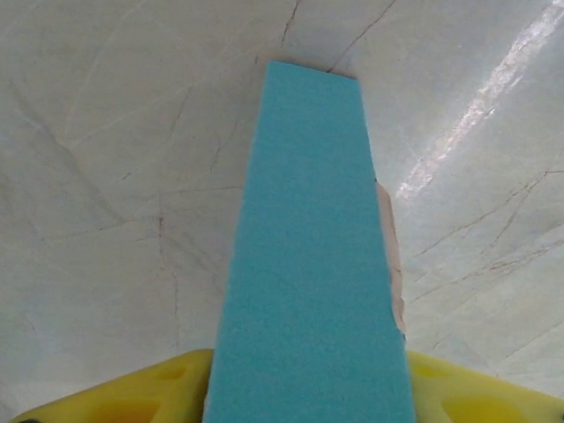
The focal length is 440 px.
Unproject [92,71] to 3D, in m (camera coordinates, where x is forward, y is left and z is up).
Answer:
(0.137, 0.059, 0.043)

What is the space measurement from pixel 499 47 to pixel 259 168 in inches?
3.14

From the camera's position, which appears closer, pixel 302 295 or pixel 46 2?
pixel 302 295

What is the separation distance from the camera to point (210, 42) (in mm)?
127

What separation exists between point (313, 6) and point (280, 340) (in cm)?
9.1

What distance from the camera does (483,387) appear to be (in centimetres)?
7.1

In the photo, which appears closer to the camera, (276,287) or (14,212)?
(276,287)

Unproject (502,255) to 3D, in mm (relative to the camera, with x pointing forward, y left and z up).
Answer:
(175, -89, -18)

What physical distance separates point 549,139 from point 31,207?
0.194 metres

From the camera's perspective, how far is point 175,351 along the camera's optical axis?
0.822 feet

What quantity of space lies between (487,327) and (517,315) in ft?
0.049

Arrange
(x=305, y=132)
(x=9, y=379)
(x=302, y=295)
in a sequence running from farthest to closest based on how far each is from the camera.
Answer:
(x=9, y=379) > (x=305, y=132) > (x=302, y=295)

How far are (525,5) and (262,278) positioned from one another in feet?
0.330

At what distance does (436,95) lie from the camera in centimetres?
13.1

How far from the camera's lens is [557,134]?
13.6 cm

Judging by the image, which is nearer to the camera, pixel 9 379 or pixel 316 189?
pixel 316 189

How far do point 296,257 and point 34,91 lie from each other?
11.6 centimetres

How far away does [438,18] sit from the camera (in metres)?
0.116

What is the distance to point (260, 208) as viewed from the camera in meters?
0.085

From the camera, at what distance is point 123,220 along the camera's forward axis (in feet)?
0.595

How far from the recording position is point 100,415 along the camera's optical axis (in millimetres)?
71

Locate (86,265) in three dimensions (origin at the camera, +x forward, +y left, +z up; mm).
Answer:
(204, 89, -25)

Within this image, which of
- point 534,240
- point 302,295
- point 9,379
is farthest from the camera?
point 9,379
